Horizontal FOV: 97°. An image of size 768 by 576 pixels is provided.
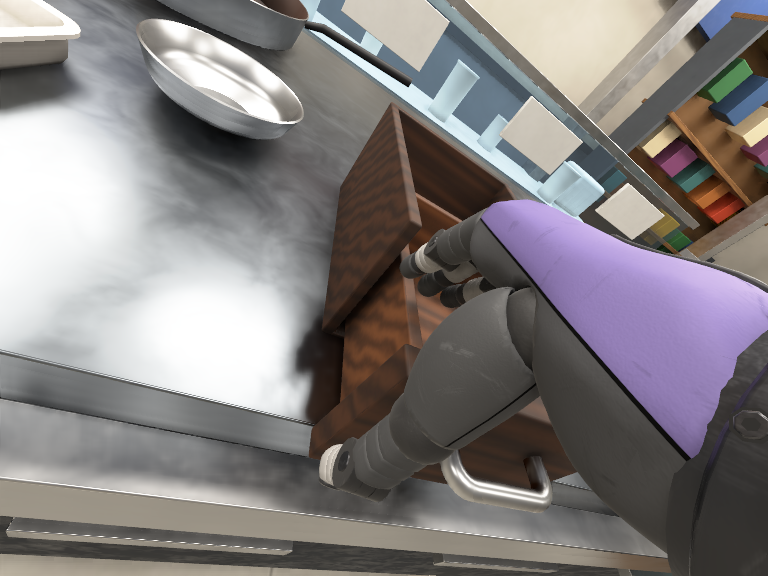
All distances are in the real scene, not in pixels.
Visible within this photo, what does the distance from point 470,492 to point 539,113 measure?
4.010ft

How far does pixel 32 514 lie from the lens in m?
0.215

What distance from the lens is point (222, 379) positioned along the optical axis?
0.709ft

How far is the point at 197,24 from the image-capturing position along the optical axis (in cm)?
56.0

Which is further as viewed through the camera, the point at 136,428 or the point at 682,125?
the point at 682,125

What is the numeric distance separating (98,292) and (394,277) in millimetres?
187

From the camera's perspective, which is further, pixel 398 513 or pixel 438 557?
pixel 438 557

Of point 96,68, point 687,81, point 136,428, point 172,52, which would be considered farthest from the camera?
point 687,81

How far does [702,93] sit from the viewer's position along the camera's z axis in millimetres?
2357

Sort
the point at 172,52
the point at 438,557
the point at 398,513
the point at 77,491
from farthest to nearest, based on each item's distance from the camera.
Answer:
the point at 438,557 → the point at 172,52 → the point at 398,513 → the point at 77,491

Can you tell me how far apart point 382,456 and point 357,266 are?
180 millimetres

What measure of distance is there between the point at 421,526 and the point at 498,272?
0.272 meters

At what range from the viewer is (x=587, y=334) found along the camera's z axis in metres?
0.060

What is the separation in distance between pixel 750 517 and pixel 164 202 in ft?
1.130

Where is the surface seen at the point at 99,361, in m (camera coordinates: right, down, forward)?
(-0.156, 0.040, 0.185)

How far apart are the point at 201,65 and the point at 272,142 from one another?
127 mm

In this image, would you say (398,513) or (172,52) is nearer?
(398,513)

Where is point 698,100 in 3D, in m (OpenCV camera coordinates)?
(2.302, -1.372, 2.475)

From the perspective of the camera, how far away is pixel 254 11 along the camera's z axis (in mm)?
589

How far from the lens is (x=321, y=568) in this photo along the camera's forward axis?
0.814 m

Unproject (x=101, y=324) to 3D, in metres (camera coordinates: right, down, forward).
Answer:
(-0.165, 0.021, 0.197)

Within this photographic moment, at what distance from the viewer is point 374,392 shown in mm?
173

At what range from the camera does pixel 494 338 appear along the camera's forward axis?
79mm
